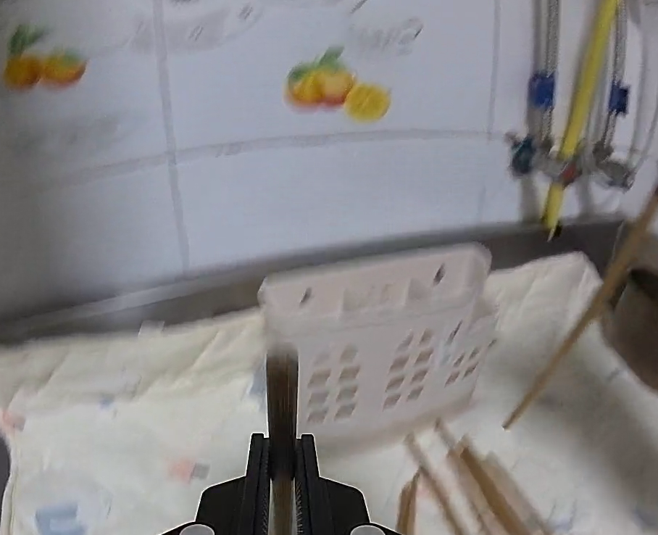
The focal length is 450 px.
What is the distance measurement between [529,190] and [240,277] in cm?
37.2

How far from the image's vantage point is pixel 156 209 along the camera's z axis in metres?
0.36

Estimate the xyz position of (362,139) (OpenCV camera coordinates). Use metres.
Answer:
(0.033, -0.120, 0.407)

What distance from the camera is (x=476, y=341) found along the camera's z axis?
351mm

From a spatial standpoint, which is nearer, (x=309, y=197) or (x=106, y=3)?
(x=106, y=3)

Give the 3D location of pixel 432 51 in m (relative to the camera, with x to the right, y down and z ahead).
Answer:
(0.104, -0.213, 0.393)

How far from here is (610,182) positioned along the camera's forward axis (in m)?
0.49

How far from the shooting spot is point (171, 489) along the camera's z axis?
30.3 centimetres

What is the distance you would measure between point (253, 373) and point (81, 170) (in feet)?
0.78

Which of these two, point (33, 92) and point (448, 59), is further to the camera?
point (448, 59)

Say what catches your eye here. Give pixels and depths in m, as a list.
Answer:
- pale slotted utensil holder (381, 346): 0.300 m
- quilted mat (149, 418): 0.357 m

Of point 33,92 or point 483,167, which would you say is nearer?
point 33,92

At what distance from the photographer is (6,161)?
0.28 meters

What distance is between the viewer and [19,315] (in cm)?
33.0

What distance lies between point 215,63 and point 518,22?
330 mm

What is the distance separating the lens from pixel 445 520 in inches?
11.44

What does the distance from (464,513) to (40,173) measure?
1.409ft

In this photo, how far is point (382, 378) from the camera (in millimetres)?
317
